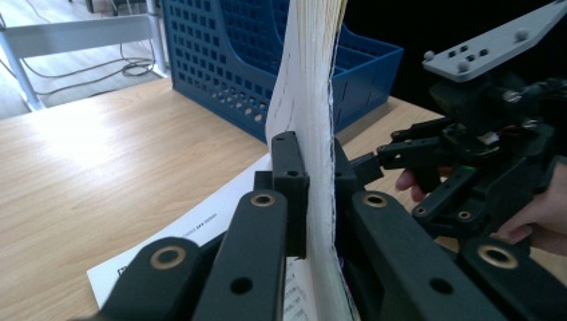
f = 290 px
Prompt: How far back from the spot at (527, 27) is the spot at (186, 47) along the optical axis? Reply in plain English.
Response: The spot at (186, 47) is farther by 241 millimetres.

Prompt: how far away is the white printed sheet at (194, 232) from the camera in this shot
Reply in plain English.
Response: Close to 246 millimetres.

Prompt: Can you tell me which is farther away, the spot at (76, 91) or the spot at (483, 170)? Reply in plain English.
Response: The spot at (76, 91), by depth.

Prompt: Which of the spot at (28, 293) and the spot at (31, 157) is the camera farther from? Reply in plain English.
Response: That would be the spot at (31, 157).

Prompt: Tell me the distance from the camera to the spot at (218, 76). Reply in plain English.
Response: 374 millimetres from the camera.

